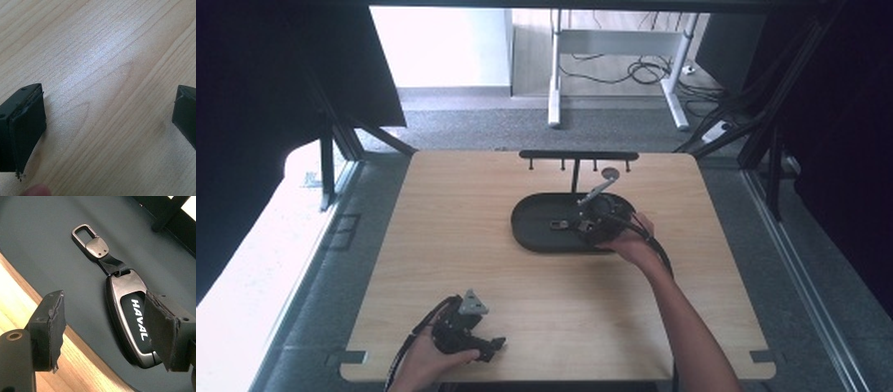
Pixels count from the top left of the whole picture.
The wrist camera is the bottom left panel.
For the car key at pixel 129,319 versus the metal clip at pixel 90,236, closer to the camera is the car key.
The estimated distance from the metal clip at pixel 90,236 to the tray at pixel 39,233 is 5.2 cm.
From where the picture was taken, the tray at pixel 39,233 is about 17.9 cm away.
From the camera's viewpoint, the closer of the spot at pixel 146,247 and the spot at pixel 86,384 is the spot at pixel 86,384.
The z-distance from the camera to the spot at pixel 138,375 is 16.0 cm.
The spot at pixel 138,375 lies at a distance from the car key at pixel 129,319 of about 5.2 cm.
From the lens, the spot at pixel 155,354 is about 15.1 cm away.
